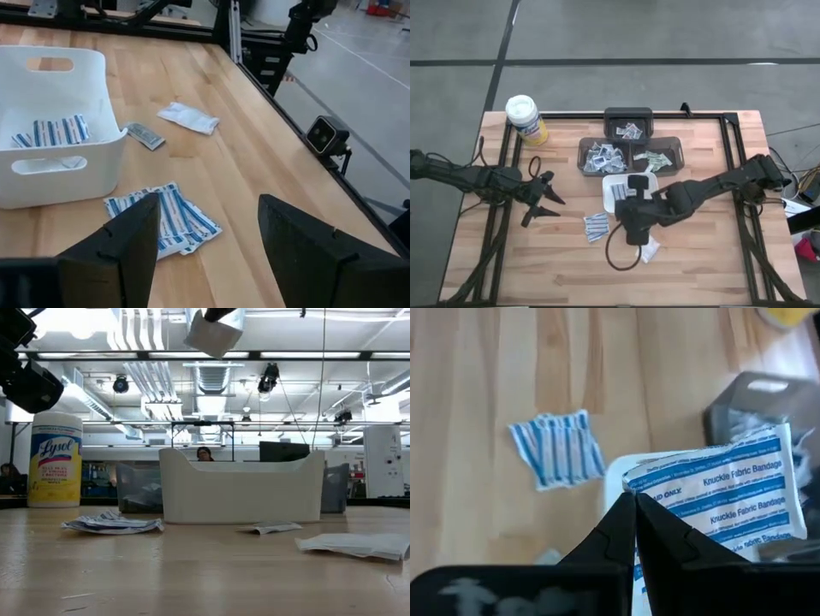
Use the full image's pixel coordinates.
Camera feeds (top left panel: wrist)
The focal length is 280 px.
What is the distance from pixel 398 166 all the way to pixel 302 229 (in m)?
2.468

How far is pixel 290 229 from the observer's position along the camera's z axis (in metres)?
0.081

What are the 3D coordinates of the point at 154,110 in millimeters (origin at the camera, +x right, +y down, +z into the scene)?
(-81, -68, 433)

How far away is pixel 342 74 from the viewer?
3.342 m

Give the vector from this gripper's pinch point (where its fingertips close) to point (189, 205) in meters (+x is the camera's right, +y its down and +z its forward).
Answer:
(-0.020, 0.036, 0.193)

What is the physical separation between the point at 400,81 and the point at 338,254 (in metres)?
4.322

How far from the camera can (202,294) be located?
237mm

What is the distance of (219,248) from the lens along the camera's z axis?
0.275 metres

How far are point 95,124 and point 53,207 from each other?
4.87 inches

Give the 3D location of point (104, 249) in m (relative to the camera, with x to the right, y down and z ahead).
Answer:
(-0.023, 0.022, 0.062)

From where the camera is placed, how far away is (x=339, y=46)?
4150 mm

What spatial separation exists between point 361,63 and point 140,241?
448.5cm

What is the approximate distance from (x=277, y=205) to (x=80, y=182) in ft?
0.700

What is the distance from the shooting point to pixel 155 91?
479mm

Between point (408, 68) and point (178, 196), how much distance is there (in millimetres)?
4808

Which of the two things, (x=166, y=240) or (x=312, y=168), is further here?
(x=312, y=168)

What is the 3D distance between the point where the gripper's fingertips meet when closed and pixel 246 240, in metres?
0.198

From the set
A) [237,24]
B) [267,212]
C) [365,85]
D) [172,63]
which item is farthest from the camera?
[365,85]

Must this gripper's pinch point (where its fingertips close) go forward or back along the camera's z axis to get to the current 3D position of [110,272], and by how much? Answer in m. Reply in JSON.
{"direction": "back", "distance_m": 0.056}

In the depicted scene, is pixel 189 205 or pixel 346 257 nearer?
pixel 346 257

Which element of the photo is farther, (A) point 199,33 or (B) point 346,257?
(A) point 199,33

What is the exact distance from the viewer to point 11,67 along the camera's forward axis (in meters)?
0.327

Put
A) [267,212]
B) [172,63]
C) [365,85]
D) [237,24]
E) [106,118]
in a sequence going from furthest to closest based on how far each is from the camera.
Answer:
[365,85], [237,24], [172,63], [106,118], [267,212]

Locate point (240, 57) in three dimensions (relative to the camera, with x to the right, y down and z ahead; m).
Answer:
(0.084, -0.233, 0.672)

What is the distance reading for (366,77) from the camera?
343.4cm

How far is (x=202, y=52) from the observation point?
2.181 ft

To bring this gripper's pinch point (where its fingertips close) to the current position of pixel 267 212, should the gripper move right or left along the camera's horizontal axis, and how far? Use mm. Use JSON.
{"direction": "right", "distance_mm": 19}
